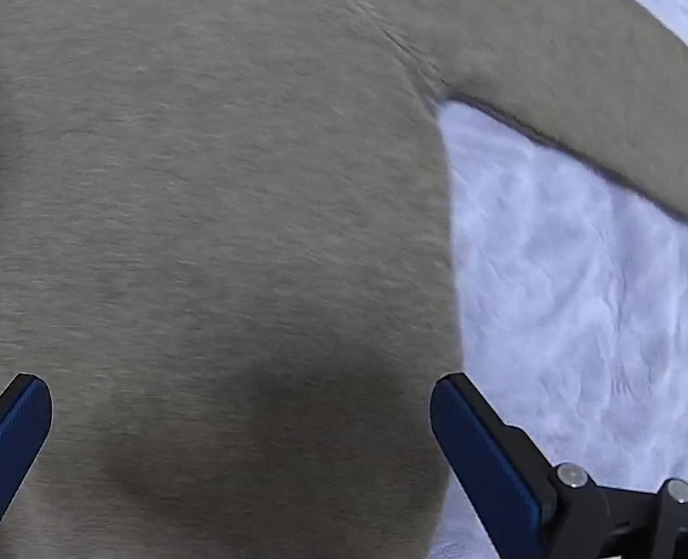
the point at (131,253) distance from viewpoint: 0.18 m.
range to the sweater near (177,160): 0.18 m.
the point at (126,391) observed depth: 0.17 m.
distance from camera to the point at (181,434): 0.18 m.
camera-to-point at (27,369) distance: 0.16 m.
